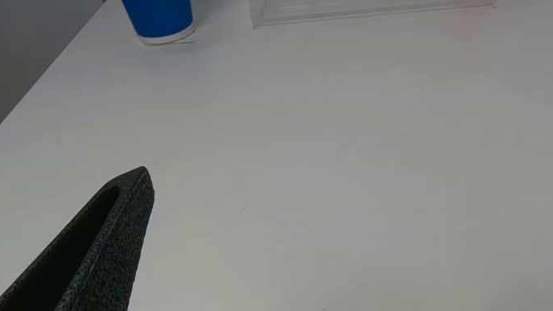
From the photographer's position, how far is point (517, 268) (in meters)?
0.253

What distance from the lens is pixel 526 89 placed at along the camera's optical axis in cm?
38.4

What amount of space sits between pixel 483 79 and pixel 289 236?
0.217 metres

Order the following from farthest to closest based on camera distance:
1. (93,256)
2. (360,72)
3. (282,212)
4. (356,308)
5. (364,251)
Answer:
(360,72) → (282,212) → (364,251) → (356,308) → (93,256)

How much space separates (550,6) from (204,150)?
1.194ft

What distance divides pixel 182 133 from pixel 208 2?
0.900ft

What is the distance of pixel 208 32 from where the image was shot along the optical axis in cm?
56.2

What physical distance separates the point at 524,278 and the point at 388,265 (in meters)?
0.068

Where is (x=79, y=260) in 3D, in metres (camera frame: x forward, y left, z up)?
(0.093, 0.034, -0.018)

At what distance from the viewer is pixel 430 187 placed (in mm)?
313

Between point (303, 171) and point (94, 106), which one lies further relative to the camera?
point (94, 106)

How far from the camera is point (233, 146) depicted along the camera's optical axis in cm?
38.1

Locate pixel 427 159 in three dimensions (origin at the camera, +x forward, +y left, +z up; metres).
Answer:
(0.334, -0.099, -0.003)

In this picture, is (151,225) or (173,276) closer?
(173,276)

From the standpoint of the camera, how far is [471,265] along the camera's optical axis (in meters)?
0.259

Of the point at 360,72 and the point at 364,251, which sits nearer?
the point at 364,251

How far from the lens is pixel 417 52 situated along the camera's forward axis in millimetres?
458

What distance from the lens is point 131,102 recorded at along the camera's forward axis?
45.9cm

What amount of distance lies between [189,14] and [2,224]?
0.292 meters

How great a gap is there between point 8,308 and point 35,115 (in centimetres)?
42.5

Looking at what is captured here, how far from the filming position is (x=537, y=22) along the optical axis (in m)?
0.472

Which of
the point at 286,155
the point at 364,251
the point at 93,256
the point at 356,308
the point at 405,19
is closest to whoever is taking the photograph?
the point at 93,256

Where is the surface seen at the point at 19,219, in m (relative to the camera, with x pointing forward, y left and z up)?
(0.353, 0.167, -0.042)
